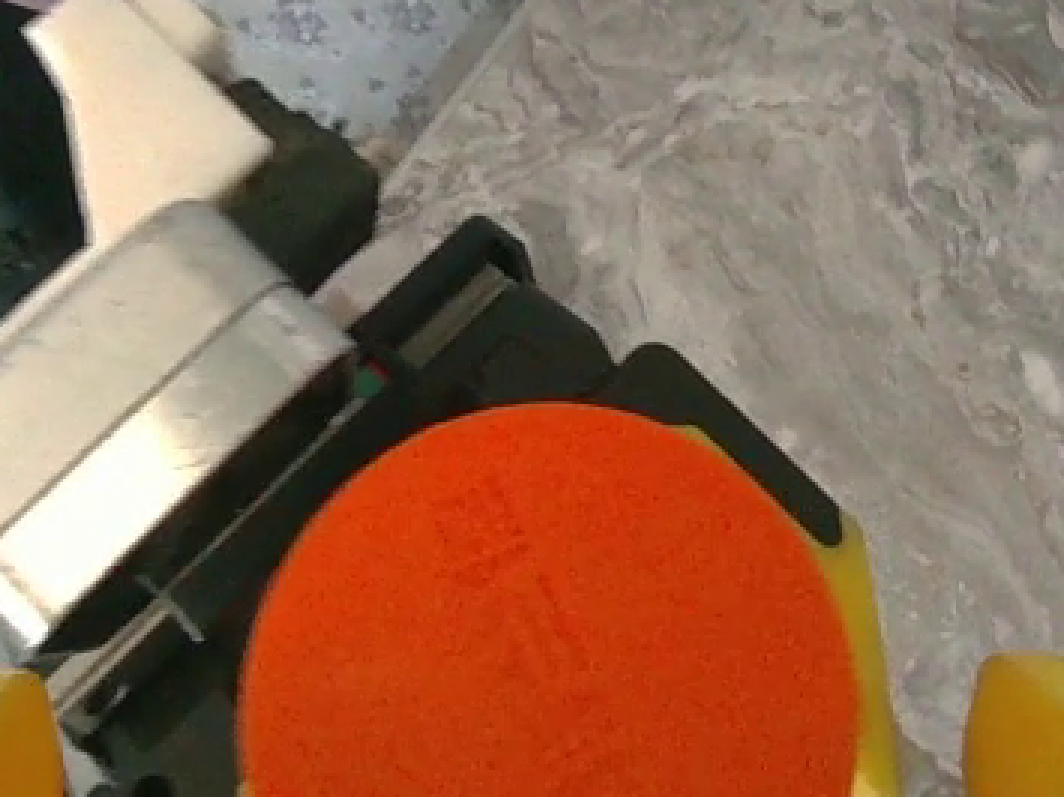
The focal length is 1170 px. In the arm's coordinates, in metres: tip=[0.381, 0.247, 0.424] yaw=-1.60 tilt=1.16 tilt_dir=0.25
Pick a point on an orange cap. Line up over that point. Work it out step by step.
Orange cap: pixel (549, 699)
Going straight down, the gripper lands at: (511, 722)
Error right in the image: about 0.005 m
Error up in the image: about 0.000 m
Image right, in the arm's axes = (cos(yaw), sin(yaw)) = (cos(-1.60), sin(-1.60)) = (-0.029, -1.000)
Image up, in the arm's axes = (-sin(yaw), cos(yaw)) = (1.000, -0.029)
Move = error right * image right + error up * image up = 0.005 * (-0.029, -1.000) + 0.000 * (1.000, -0.029) = (0.000, -0.005) m
Target = tip + move = (0.381, 0.247) + (0.000, -0.005) = (0.381, 0.242) m
Distance to move = sqrt(0.000^2 + (-0.005)^2) = 0.005 m
Already lined up (within 0.02 m)? 0.005 < 0.02, so yes
